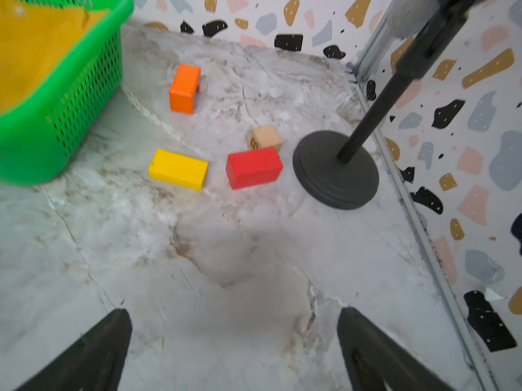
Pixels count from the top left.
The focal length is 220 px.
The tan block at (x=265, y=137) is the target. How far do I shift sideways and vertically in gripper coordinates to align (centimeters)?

3.3 to the right, 2.7 up

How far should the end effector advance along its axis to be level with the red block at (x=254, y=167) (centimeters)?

16.3

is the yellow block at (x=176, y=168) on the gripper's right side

No.

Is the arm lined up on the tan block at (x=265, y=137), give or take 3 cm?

No.

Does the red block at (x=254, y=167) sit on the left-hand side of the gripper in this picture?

No.

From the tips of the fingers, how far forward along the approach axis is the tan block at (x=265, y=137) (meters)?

0.201

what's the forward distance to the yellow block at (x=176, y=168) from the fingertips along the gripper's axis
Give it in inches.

6.4

